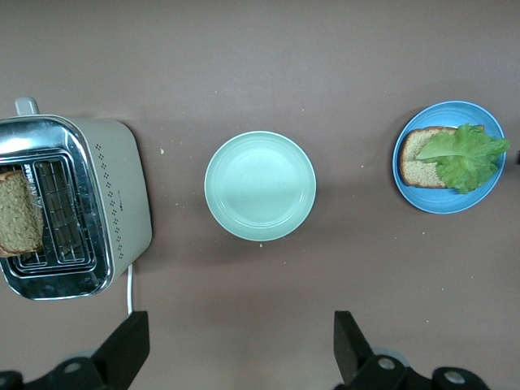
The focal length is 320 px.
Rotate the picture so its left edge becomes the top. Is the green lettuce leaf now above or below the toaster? Below.
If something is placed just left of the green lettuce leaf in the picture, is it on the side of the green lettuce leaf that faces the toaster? Yes.
